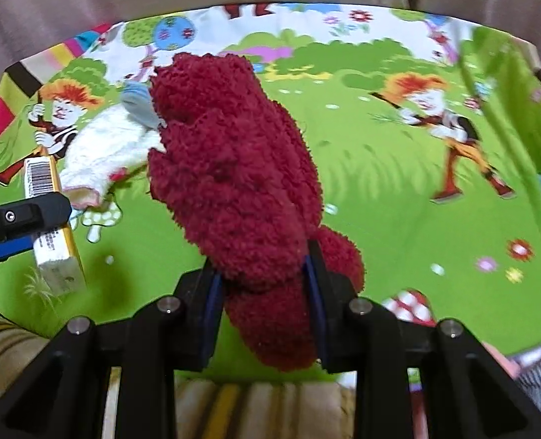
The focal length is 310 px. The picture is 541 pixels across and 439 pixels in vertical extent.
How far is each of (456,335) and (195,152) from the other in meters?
0.093

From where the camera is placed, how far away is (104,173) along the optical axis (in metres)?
0.313

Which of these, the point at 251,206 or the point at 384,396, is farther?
the point at 251,206

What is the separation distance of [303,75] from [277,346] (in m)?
0.434

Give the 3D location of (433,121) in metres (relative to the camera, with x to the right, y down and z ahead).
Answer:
(0.223, -0.125, 0.360)

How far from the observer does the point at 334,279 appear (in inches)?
3.76

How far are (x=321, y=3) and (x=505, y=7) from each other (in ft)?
1.305

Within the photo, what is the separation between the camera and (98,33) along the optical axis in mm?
521

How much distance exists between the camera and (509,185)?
0.941 ft

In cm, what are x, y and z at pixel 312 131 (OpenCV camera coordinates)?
(5.2, -10.7, 36.6)

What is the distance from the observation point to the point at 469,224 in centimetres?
26.9

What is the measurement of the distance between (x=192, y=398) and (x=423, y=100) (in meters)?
0.451

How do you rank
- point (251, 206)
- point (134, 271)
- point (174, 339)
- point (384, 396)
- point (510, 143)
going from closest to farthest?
1. point (384, 396)
2. point (174, 339)
3. point (251, 206)
4. point (134, 271)
5. point (510, 143)

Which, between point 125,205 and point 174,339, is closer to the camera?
point 174,339

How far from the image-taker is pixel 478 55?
14.64 inches

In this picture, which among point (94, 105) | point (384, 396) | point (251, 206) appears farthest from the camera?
point (94, 105)

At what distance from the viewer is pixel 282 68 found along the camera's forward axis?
1.525 ft

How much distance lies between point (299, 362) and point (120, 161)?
0.997ft

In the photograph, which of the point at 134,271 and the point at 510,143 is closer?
the point at 134,271

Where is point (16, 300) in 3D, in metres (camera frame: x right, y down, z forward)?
(-0.291, 0.112, 0.259)

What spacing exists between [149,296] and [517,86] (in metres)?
0.519

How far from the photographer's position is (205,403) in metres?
0.173

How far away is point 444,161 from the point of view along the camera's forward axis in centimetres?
31.7
